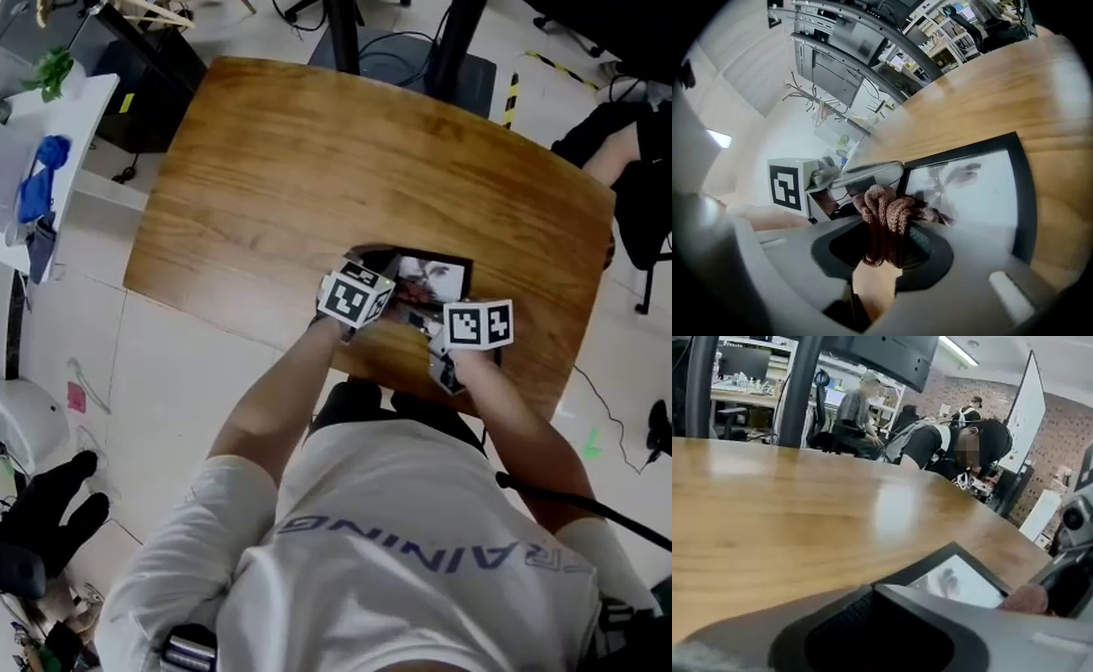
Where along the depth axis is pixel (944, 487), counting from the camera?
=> 48.2 cm
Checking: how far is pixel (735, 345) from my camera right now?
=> 140.9 cm
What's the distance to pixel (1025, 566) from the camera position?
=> 25.0 cm
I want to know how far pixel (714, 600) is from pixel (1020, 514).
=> 376.1 cm
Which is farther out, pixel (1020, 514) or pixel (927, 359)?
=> Pixel (1020, 514)
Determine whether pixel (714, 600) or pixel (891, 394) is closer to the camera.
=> Pixel (714, 600)
